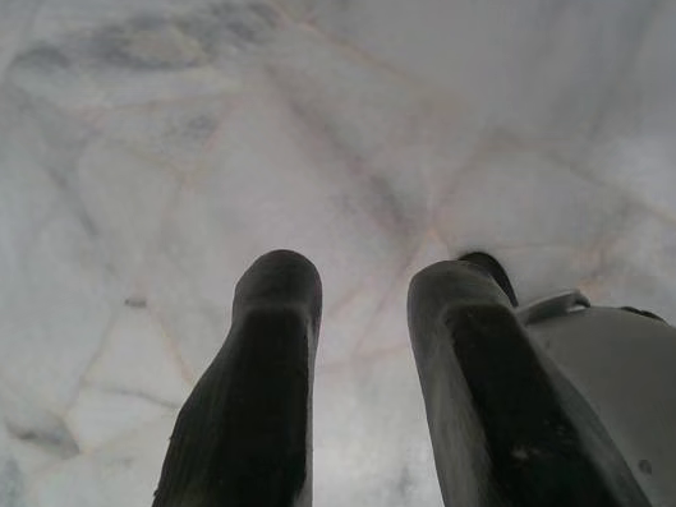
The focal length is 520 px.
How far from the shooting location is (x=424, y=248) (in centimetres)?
62.3

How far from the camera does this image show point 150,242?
0.68 m

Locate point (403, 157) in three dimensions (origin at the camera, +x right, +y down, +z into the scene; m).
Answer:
(0.077, -0.114, 0.624)

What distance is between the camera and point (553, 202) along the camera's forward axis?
60.1 centimetres

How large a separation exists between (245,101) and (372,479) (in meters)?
0.50

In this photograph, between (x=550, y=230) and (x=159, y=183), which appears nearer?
(x=550, y=230)

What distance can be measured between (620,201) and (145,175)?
1.907 ft

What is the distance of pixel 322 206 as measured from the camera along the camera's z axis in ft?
2.11

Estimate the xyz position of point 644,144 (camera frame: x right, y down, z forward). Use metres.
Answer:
(0.343, -0.122, 0.587)

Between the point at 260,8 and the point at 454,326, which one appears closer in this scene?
the point at 454,326

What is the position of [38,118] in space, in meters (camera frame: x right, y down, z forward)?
(-0.412, -0.187, 0.706)

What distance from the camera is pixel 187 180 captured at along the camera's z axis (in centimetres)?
67.1

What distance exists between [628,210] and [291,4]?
46.5 centimetres

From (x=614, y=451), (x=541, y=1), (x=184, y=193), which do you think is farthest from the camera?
(x=184, y=193)

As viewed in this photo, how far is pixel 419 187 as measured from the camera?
62.2 centimetres

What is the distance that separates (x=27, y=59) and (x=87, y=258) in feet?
0.95

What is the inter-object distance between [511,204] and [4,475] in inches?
30.87

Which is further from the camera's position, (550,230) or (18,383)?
(18,383)

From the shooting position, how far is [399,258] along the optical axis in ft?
2.06

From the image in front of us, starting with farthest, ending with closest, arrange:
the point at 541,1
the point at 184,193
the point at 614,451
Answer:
the point at 184,193 > the point at 541,1 > the point at 614,451

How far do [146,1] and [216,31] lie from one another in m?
0.11

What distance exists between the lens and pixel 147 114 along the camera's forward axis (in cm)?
67.7

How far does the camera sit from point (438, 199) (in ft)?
2.03
